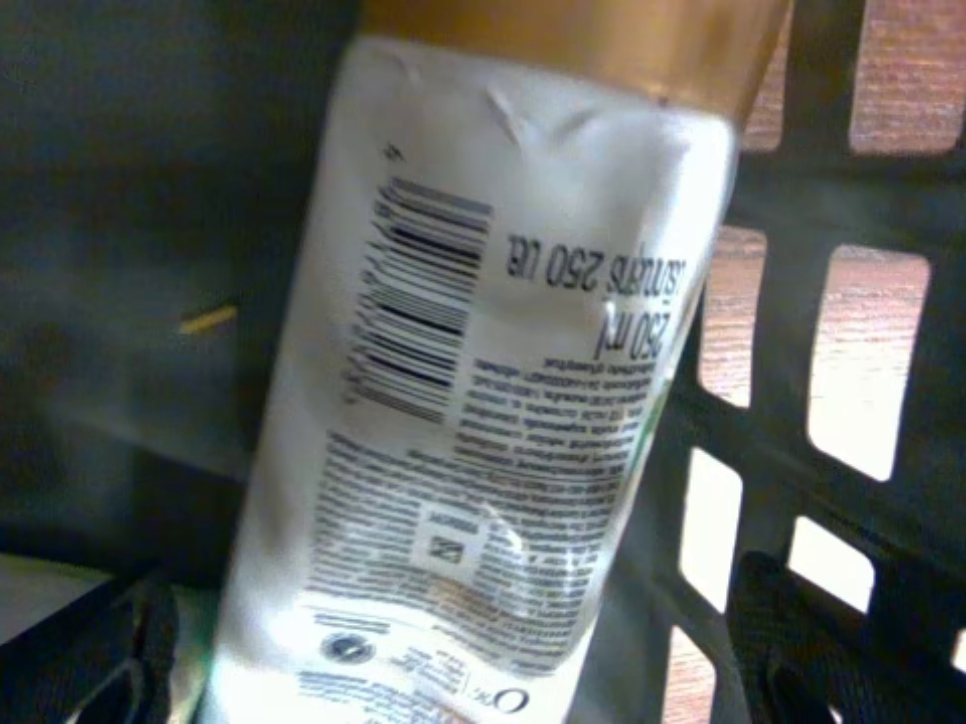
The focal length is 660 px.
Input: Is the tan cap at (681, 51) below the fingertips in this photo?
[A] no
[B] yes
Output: A
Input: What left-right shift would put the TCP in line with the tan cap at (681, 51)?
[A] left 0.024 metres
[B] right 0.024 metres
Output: B
